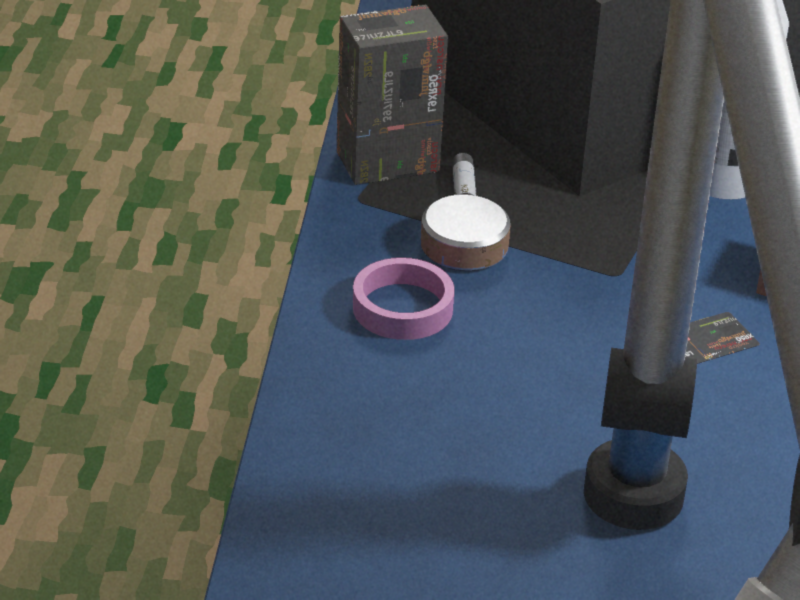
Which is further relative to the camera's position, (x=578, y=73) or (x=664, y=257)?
(x=578, y=73)

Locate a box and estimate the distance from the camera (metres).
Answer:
(390, 93), 2.025 metres

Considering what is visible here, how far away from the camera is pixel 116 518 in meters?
2.607

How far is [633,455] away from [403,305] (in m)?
0.338

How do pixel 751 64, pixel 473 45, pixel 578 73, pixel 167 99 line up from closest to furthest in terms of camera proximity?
pixel 751 64, pixel 578 73, pixel 473 45, pixel 167 99

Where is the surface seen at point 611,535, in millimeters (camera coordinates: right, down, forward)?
(173, 193, 1693)

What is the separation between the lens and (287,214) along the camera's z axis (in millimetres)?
3147

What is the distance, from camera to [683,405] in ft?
5.333

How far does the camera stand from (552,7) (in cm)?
201.2

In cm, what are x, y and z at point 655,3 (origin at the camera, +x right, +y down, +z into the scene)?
(24.6, -28.5, 199.1)

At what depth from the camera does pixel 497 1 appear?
2087 millimetres

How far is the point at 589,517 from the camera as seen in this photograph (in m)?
1.709

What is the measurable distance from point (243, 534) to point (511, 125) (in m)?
0.641

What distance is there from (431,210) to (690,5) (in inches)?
21.20

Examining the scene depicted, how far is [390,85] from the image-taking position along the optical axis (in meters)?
2.020

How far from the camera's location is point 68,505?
2.622 m

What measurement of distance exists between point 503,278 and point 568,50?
23.7cm

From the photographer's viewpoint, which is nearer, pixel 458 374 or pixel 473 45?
pixel 458 374

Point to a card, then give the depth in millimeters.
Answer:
(717, 337), 1906 millimeters
